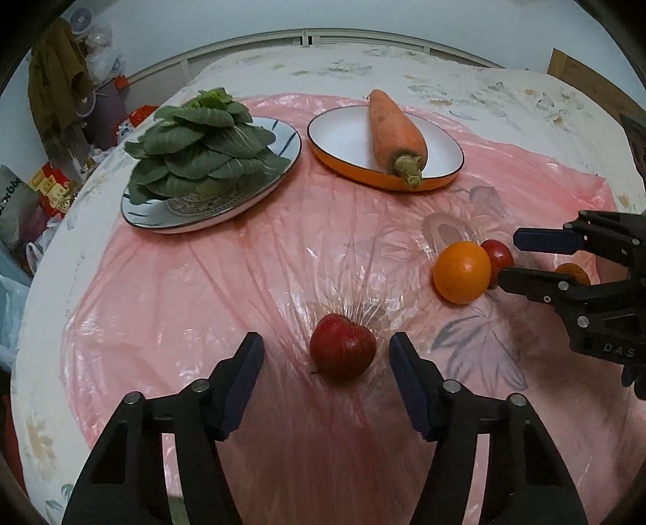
(1) am i right that the spot at pixel 337,426 is further from camera than the spot at pixel 447,333
Solution: no
(2) Is the spot at pixel 387,274 less than 7 cm out from the lens?
Solution: no
(3) Where along the depth axis is the spot at pixel 280,129, counting from the camera?
Solution: 22.7 cm
(4) distance camera the spot at pixel 239,130
Solution: 16.1 cm
(5) Please tell me the depth of the spot at pixel 389,70 as seen from the camera.
Solution: 48.3 cm
(6) For this image, determine the depth of the spot at pixel 314,337.
Solution: 11.6 cm
